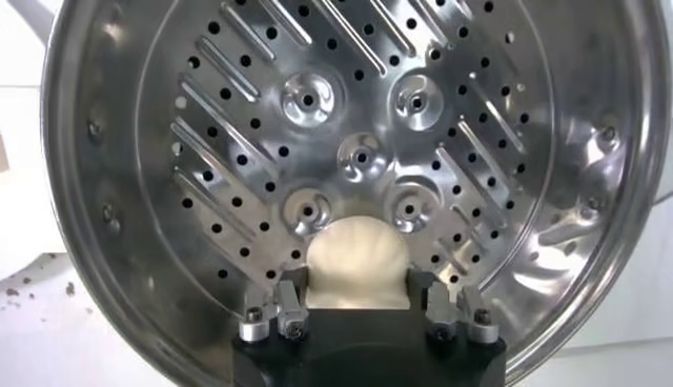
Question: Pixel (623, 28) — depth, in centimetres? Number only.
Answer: 17.1

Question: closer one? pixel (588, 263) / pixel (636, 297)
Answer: pixel (588, 263)

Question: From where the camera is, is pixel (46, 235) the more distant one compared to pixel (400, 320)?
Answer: Yep

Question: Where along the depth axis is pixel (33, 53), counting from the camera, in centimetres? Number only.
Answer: 29.7

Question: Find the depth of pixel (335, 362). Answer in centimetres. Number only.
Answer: 13.0

